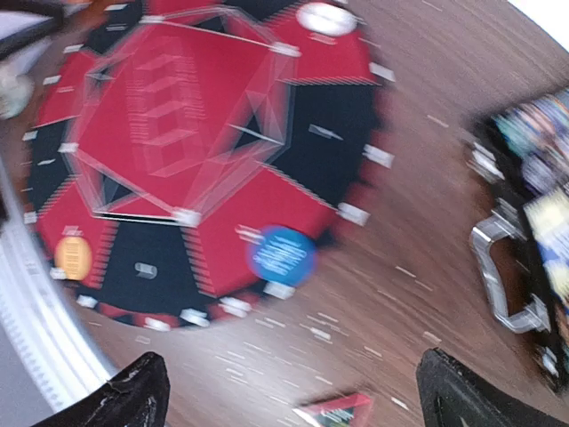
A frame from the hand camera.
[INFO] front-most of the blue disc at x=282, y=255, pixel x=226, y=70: the blue disc at x=282, y=255
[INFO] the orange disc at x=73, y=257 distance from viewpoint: 0.279 metres
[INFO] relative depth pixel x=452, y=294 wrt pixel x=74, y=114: -0.078 metres
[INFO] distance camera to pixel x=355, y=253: 0.255 metres
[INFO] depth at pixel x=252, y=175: 0.274 metres
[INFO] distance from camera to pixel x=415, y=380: 0.228 metres
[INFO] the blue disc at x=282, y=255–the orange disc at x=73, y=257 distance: 0.240 metres
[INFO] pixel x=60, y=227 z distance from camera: 0.289 metres
